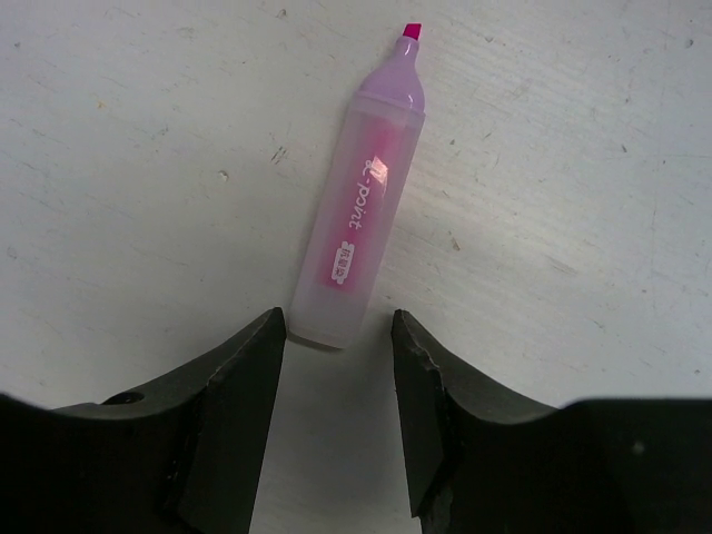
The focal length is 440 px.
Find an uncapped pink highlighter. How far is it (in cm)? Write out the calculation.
Pixel: (362, 211)
Endpoints: (315, 342), (413, 23)
Span in pixels = √((413 - 315)² + (342 - 23)²) = 334 px
True span ≈ 10.7 cm
Distance = focal length × true span / span in pixels = 440 × 10.7 / 334 = 14.1 cm
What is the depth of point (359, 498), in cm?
15.7
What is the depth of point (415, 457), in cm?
9.8
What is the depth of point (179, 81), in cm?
14.2
